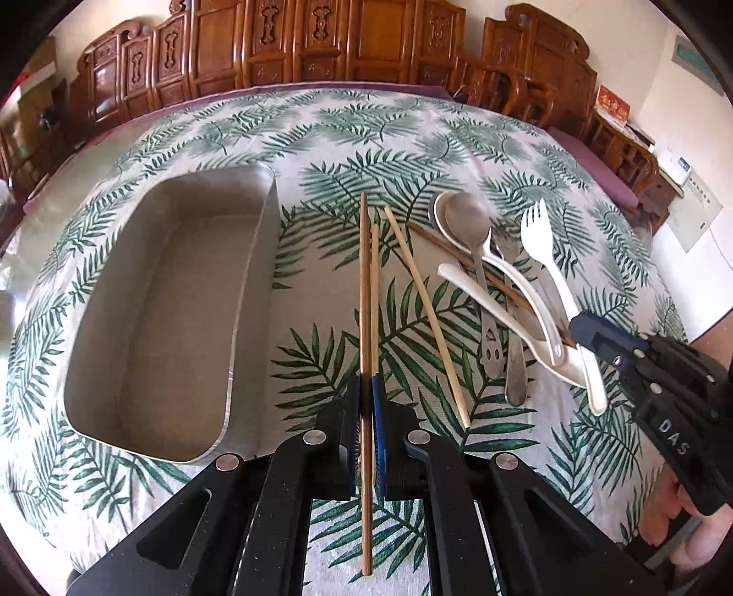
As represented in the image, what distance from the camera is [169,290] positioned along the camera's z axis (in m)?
0.185

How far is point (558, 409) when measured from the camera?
0.164 m

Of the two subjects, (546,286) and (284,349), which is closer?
(284,349)

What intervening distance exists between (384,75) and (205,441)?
130.4 centimetres

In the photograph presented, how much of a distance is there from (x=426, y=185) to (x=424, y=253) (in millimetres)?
102

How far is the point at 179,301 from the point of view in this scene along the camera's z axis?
181 millimetres

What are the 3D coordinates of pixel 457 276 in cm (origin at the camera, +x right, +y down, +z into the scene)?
(6.6, -2.6, 19.4)

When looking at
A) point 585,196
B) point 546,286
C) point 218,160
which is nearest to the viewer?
point 546,286

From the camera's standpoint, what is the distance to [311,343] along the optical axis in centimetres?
17.7

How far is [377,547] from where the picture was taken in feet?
0.379

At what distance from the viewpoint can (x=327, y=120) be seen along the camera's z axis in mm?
362

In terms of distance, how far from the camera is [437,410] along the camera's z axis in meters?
0.161

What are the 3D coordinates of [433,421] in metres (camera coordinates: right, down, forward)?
(0.041, 0.066, 0.158)

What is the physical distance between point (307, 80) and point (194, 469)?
130.2cm

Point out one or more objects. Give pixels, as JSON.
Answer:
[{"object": "chopstick", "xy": [364, 294]}]

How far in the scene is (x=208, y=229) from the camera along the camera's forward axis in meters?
0.219

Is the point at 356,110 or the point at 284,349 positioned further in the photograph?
the point at 356,110

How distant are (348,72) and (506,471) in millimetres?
1308
